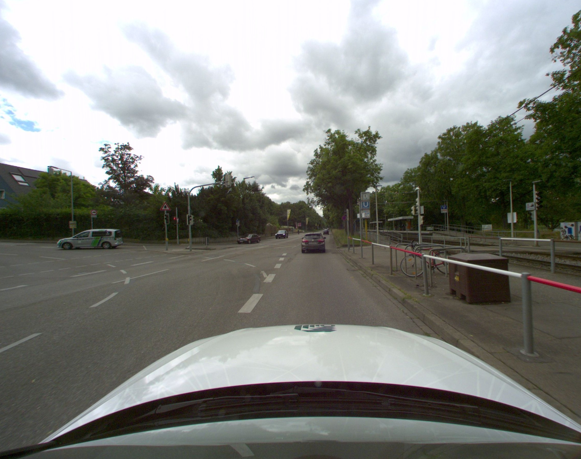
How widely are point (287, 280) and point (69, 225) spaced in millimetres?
35475

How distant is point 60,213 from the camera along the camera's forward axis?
1278 inches

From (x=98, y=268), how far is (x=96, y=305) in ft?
28.8

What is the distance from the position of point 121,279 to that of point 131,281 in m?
1.00

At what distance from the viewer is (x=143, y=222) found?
31076mm

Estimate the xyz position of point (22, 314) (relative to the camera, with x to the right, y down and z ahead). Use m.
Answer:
(-5.42, 1.71, 5.58)

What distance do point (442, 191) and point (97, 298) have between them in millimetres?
39922

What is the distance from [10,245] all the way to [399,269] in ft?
122

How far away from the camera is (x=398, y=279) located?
6687 mm

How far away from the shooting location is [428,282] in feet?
19.7

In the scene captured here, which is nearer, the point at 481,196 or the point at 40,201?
the point at 481,196

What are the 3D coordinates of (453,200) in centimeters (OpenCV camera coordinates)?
(2524, -445, 3632)

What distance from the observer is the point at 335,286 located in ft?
22.3

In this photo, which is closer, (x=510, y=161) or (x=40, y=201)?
(x=510, y=161)

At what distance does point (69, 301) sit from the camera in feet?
21.2

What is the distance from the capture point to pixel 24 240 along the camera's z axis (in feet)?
105

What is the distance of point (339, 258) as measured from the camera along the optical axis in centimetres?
1440

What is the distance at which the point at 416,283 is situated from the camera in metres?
6.03

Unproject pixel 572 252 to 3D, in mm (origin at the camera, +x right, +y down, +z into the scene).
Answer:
(13887, 1101, 11083)

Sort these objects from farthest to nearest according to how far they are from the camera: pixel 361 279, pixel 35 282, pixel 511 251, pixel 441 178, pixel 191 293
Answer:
pixel 441 178
pixel 511 251
pixel 35 282
pixel 361 279
pixel 191 293

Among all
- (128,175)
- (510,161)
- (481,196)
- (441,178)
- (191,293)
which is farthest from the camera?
(441,178)

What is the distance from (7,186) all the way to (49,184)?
19.1ft

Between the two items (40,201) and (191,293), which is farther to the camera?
(40,201)
